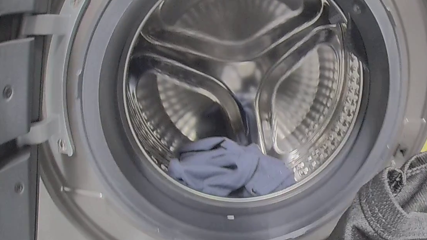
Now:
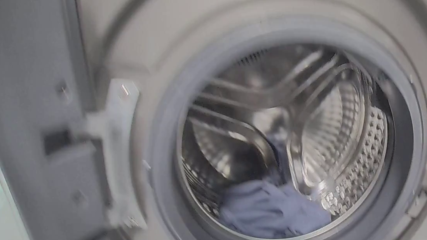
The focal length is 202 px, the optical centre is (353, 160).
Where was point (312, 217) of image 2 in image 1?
[273, 177]
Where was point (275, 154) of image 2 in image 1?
[242, 114]
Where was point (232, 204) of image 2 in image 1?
[185, 160]
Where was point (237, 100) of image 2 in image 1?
[207, 53]
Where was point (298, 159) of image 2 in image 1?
[268, 122]
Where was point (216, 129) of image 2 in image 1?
[181, 83]
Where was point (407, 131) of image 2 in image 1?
[383, 74]
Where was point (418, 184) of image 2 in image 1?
[394, 139]
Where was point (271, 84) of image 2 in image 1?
[243, 37]
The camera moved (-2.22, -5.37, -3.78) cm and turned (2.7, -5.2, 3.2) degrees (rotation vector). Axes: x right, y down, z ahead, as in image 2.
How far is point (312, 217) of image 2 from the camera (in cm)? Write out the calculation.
In image 1: (273, 177)
Lens distortion: small
Without the rotation = (273, 177) rotated by (-2.7, 5.2, -3.2) degrees = (294, 190)
Parallax in y = 190 - 217 = -27 px
Pixels from centre = 190 - 160 = 30 px
Depth = (focal length * move down - pixels from centre * move ahead) / parallax = (202 * (-5.37) - 30 * (-3.78)) / (-27) = (-1084.74 - (-113.4)) / (-27) = -971.34 / (-27) = 36.0 cm
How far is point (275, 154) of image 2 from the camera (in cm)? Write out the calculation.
In image 1: (242, 114)
Lens distortion: too large to triangulate
Estimated depth: about 45.5 cm
